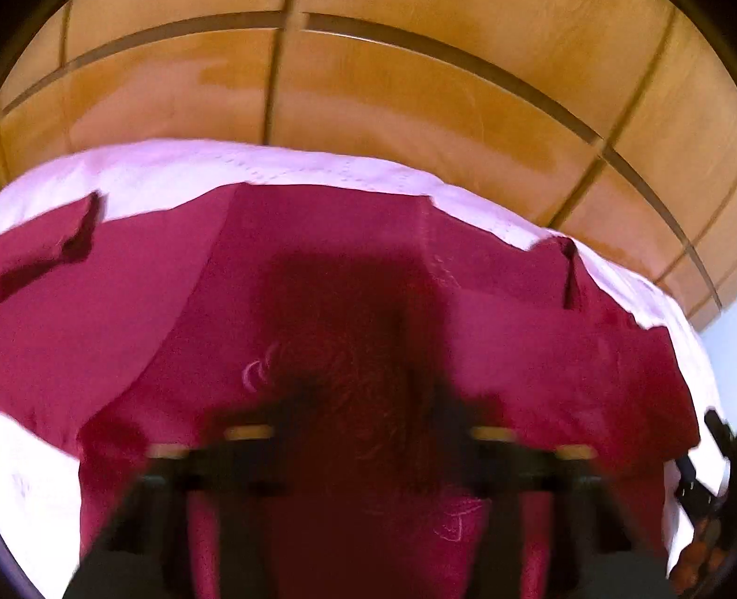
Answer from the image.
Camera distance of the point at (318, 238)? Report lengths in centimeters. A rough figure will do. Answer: approximately 17 cm
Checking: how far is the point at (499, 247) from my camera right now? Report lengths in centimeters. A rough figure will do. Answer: approximately 21 cm
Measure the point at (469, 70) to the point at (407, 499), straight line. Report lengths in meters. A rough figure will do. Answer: approximately 0.39 m
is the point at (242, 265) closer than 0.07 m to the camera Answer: no
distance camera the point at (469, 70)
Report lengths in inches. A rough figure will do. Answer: approximately 9 in
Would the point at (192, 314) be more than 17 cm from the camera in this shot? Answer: no
